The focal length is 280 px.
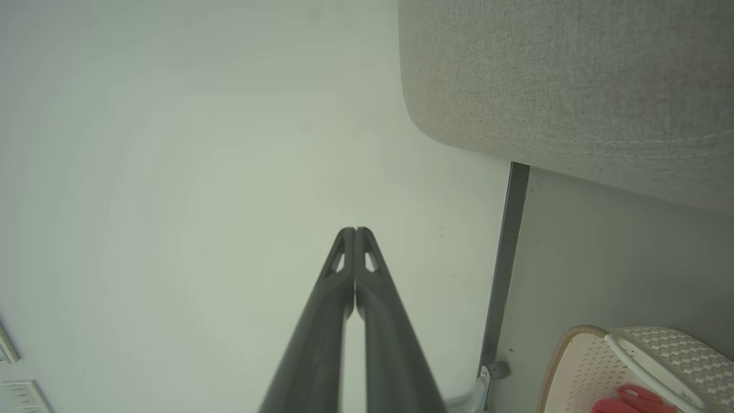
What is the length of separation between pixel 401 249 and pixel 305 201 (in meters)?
0.260

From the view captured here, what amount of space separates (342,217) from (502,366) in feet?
2.152

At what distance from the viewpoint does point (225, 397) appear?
0.815 meters

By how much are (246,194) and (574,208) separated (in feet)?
2.213

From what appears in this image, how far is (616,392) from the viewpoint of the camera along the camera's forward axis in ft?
1.493

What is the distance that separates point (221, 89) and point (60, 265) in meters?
0.537

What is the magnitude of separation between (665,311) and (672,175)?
1.390 feet

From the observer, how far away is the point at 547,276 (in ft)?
2.084

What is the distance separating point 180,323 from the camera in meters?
0.693

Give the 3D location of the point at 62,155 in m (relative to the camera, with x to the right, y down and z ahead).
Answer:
(-0.587, -0.134, 0.499)

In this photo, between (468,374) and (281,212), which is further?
(468,374)

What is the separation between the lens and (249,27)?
1.575 ft

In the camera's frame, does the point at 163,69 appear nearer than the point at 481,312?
Yes

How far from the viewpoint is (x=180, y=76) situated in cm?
49.2

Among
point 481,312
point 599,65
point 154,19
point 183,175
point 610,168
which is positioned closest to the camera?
point 599,65

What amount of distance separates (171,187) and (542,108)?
0.647 m

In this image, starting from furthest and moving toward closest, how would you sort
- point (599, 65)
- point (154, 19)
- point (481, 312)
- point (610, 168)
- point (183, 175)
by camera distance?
point (481, 312), point (183, 175), point (154, 19), point (610, 168), point (599, 65)

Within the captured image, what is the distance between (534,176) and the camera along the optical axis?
0.644m

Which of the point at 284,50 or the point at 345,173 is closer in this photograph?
the point at 284,50

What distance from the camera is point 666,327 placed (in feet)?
1.309

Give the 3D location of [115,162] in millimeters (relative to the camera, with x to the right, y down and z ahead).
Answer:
(-498, -124, 526)

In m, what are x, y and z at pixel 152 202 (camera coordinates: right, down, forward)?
(-0.454, -0.048, 0.570)

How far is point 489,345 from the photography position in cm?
86.3
